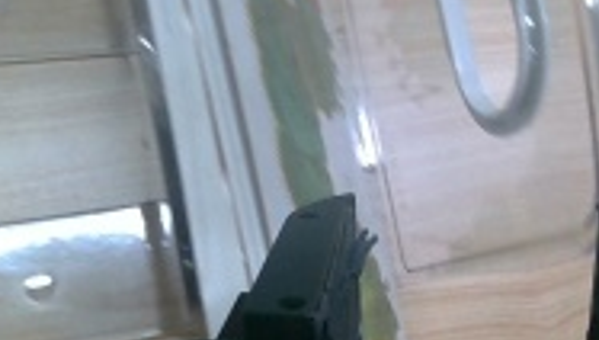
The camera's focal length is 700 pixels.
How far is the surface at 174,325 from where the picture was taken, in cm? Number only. 24.6
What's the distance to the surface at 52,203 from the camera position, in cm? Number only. 24.9
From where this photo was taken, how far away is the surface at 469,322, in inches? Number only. 10.4
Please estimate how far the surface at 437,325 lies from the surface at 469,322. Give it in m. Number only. 0.014
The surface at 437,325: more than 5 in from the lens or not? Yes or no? Yes
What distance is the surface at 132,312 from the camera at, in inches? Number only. 9.7
